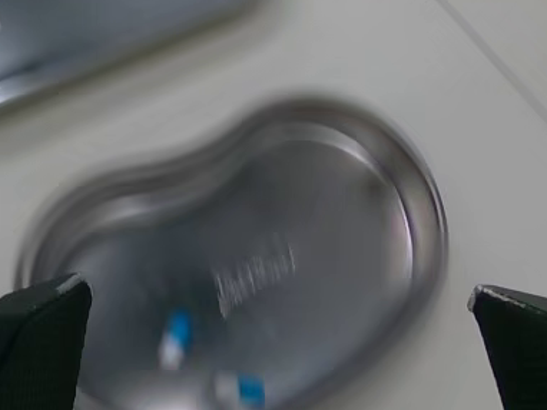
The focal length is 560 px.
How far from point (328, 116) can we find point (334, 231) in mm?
50

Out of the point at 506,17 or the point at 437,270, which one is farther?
the point at 506,17

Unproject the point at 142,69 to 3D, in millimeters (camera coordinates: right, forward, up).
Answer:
(-59, 253, 60)

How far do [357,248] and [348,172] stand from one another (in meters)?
0.036

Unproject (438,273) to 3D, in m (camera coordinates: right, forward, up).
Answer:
(0.065, 0.224, -0.027)

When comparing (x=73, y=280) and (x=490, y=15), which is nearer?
(x=73, y=280)

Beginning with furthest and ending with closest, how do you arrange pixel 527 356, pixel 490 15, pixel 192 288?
1. pixel 490 15
2. pixel 192 288
3. pixel 527 356

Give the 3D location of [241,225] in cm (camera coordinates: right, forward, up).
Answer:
(-1.4, 23.5, -0.9)

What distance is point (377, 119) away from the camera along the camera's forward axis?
24.7 cm

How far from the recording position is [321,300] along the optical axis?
231mm

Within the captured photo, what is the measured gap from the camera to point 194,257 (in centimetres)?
22.3

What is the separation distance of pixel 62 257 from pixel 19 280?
18mm

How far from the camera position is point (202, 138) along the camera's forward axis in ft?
0.807

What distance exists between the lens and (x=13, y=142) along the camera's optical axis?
0.222 metres

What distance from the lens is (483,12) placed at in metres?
0.336

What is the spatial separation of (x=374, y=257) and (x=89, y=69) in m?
0.146

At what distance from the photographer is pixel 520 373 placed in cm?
8.7

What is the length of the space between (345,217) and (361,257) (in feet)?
0.063

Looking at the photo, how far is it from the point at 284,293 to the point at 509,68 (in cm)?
19.2

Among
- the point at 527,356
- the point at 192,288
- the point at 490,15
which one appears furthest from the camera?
the point at 490,15

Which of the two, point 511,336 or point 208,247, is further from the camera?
point 208,247

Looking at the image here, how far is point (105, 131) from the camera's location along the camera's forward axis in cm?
23.5

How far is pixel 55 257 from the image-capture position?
20.2cm
